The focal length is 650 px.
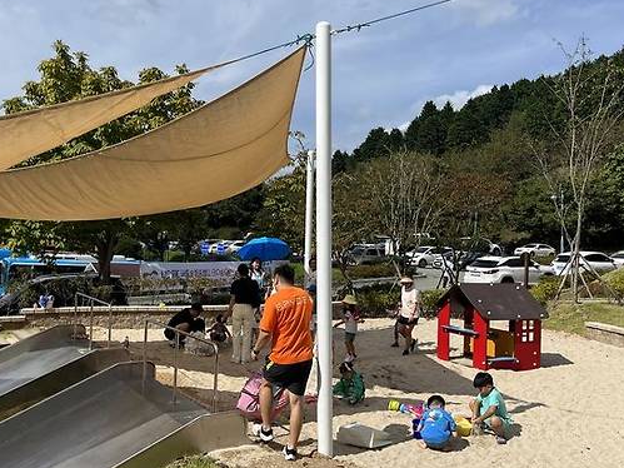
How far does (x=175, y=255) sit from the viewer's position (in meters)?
38.0

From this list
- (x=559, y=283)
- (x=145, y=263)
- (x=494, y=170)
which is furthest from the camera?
(x=494, y=170)

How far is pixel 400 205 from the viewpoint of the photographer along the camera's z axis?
71.2 ft

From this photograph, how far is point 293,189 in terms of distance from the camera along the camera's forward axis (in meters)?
23.8

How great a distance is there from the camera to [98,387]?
6.41 metres

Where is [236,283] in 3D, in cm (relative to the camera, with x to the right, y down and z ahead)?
(-104, 68, 896)

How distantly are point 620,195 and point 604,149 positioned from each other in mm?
4528

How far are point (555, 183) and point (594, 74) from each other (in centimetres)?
1402

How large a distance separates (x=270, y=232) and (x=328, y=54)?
67.5ft

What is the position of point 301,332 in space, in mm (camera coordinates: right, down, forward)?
(-83, 814, 5363)

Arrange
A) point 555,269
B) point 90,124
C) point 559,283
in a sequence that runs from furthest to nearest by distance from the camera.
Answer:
point 555,269 > point 559,283 > point 90,124

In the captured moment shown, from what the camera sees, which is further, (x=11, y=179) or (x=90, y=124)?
(x=11, y=179)

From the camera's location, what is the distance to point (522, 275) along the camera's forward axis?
25852 millimetres

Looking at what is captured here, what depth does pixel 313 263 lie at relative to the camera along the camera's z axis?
35.8ft

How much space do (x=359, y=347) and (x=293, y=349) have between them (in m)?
6.10

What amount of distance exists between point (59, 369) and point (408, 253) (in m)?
18.1

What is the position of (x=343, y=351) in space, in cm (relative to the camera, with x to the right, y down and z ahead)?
(51, 192, 1062)

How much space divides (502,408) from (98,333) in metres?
7.87

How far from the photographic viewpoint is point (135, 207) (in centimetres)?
842

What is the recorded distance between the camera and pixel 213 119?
5.83 metres

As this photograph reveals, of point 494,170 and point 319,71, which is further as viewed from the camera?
point 494,170

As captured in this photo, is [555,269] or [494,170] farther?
[494,170]

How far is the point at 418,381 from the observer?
8.92 metres
